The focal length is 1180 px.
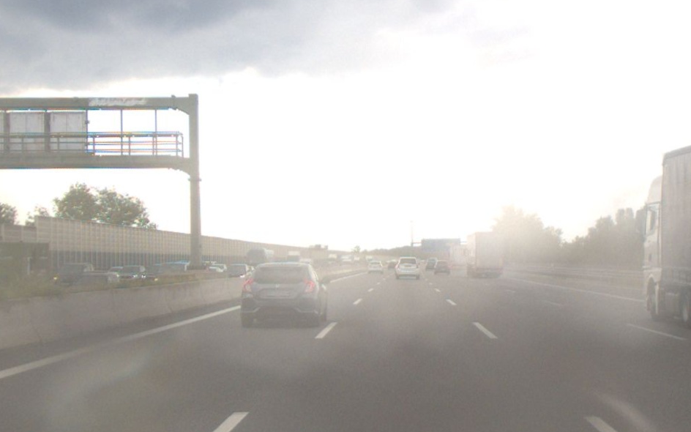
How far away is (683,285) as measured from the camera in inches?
1130

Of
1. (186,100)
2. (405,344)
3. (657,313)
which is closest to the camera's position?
(405,344)

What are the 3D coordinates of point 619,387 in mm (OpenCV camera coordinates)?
(3327, 1990, 14129)

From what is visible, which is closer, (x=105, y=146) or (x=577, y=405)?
(x=577, y=405)

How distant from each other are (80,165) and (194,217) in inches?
204

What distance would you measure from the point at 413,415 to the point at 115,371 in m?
6.09

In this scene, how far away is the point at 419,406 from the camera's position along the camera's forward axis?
1223 cm

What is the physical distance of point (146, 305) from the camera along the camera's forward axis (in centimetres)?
3058

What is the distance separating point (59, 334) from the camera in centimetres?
2239

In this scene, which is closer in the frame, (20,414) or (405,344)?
(20,414)

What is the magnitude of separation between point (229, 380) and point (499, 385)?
3.43m

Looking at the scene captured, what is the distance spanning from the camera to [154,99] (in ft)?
171

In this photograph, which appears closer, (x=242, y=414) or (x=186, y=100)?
(x=242, y=414)

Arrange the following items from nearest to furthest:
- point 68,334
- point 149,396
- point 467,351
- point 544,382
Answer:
1. point 149,396
2. point 544,382
3. point 467,351
4. point 68,334

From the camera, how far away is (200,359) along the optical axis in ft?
60.1

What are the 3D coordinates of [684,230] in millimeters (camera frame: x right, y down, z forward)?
(7889, 306, 27036)

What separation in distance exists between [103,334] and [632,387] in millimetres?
13173

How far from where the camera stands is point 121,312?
27.9m

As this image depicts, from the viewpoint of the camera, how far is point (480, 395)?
43.5 ft

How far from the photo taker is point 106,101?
52.3 m

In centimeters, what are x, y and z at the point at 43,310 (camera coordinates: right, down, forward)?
(-550, 165, 2200)

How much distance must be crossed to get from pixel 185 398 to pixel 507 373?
4.69 meters

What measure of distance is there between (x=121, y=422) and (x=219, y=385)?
3.09 metres
